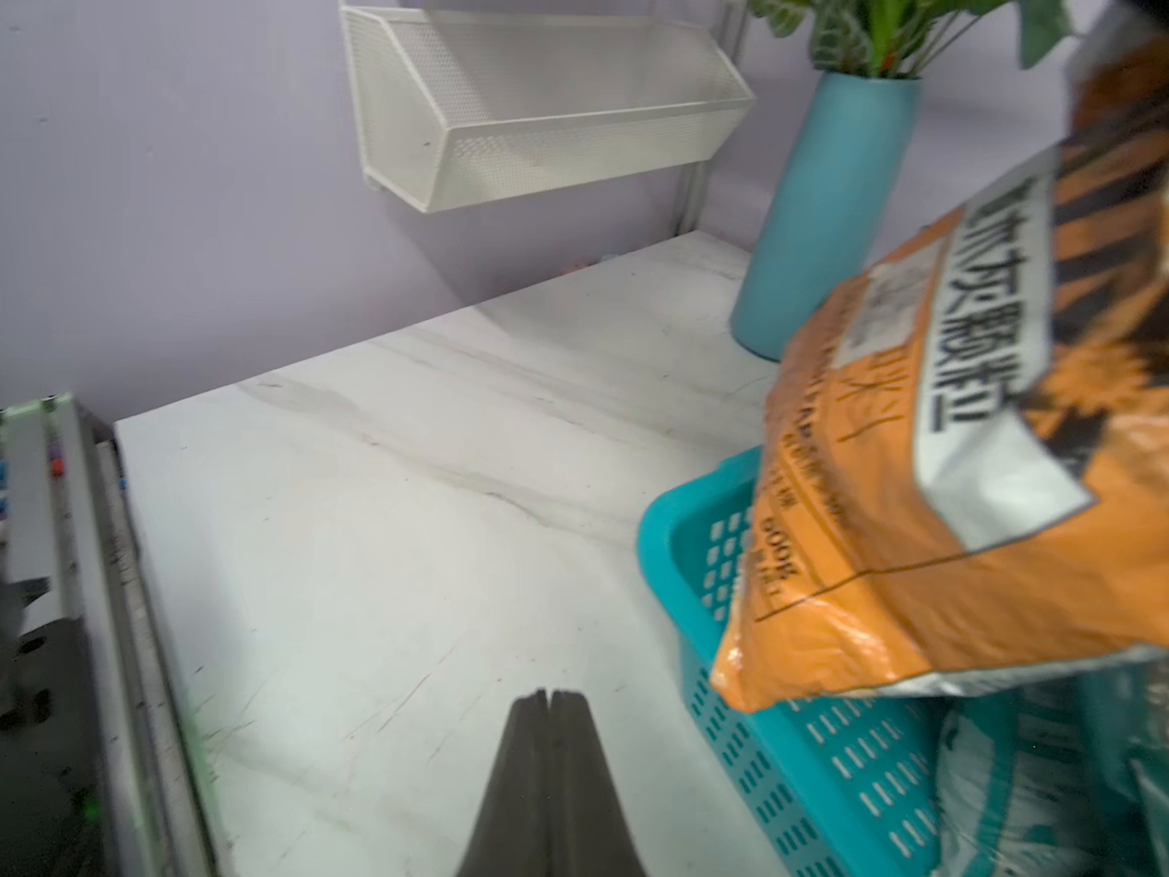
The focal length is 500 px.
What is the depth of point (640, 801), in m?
0.223
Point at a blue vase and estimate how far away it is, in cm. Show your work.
Location: (843, 165)
Edge pixels: (776, 194), (875, 232)
Span in the image = √((875 − 776)² + (232 − 194)²) = 106 px
Physical span ≈ 8.4 cm
Depth = focal length × physical span / span in the image = 500 × 8.4 / 106 = 39.6 cm
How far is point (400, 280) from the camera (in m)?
0.516
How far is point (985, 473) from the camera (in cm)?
8.5
